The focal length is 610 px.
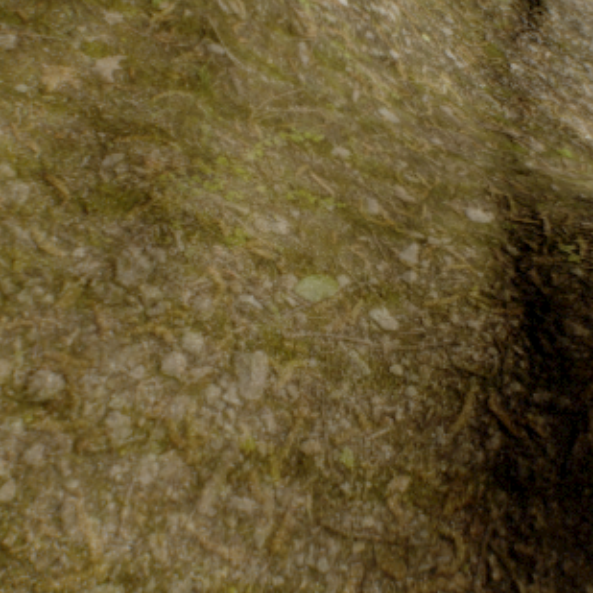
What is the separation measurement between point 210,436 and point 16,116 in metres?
11.4

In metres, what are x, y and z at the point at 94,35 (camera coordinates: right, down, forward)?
(-7.24, -9.59, 22.45)

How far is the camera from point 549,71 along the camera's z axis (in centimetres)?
3708

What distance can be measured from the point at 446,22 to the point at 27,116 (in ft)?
91.4

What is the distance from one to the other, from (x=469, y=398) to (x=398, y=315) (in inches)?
139

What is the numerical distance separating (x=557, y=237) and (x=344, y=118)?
33.4ft

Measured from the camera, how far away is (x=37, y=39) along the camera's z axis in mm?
21378

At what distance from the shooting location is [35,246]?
1786 centimetres

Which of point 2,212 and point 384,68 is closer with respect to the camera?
point 2,212

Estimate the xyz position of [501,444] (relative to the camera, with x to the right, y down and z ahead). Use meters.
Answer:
(5.99, 4.18, 17.78)

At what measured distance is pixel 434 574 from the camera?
647 inches

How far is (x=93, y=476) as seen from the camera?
15.7m

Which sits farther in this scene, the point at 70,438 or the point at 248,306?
the point at 248,306

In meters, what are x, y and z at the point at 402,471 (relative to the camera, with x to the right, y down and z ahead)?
(3.05, 4.77, 17.73)

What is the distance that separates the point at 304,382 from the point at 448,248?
794 centimetres

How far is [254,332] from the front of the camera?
61.2 feet

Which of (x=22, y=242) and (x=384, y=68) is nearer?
(x=22, y=242)

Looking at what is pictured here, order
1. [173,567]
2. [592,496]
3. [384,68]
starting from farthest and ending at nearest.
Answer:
[384,68] → [592,496] → [173,567]

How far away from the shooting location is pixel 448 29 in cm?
3661

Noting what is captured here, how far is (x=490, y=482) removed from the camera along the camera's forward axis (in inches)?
684

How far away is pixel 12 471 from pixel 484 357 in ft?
42.6

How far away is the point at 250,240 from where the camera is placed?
2004 cm

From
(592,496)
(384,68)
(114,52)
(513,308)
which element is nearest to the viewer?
(592,496)
